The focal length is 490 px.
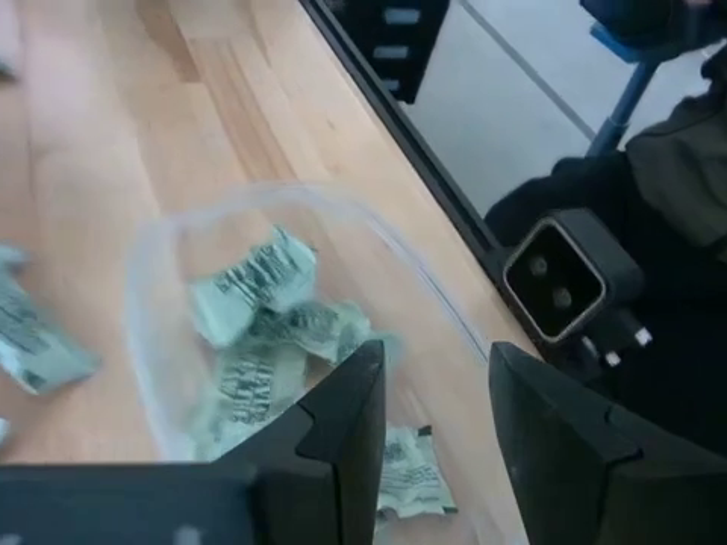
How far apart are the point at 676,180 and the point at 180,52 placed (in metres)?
0.541

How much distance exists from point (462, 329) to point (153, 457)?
13.3 cm

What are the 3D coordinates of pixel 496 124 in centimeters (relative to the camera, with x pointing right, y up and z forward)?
(53.1, 59.0, 193.1)

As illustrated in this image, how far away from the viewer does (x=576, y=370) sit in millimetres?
216

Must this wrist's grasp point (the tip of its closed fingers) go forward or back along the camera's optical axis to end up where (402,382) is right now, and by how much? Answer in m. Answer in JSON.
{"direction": "forward", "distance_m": 0.091}

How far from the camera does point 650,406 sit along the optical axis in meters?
0.538

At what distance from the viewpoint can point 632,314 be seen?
194mm

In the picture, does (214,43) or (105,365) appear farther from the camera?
(214,43)

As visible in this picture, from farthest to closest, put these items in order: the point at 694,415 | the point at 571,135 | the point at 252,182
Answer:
the point at 571,135 → the point at 694,415 → the point at 252,182

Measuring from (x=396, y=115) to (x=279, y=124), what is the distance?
0.078 m

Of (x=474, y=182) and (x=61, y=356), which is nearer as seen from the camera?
(x=61, y=356)

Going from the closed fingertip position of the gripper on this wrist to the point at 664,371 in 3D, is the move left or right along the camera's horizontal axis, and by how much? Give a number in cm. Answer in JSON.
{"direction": "right", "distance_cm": 33.3}

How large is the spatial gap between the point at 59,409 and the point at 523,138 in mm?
1989

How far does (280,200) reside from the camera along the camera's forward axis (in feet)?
0.812

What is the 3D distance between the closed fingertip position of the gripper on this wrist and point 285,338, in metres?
0.091

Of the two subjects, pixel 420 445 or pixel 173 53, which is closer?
pixel 420 445

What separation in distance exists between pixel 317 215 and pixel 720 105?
54.3 cm

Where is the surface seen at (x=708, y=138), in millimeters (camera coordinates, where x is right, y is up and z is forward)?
(390, 152, 528)

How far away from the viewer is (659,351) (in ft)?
1.817

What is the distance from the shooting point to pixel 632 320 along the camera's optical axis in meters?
0.192

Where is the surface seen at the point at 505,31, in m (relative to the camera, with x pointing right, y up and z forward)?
(0.742, 1.264, 2.520)

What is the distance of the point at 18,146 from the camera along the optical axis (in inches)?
9.08

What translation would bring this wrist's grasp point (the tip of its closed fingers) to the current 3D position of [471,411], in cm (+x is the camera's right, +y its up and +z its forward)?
(2.7, -3.7, 9.0)

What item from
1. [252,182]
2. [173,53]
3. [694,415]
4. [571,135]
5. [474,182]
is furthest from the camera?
[571,135]

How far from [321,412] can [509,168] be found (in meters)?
1.826

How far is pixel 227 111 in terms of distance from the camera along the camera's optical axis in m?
0.280

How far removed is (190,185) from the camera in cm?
24.0
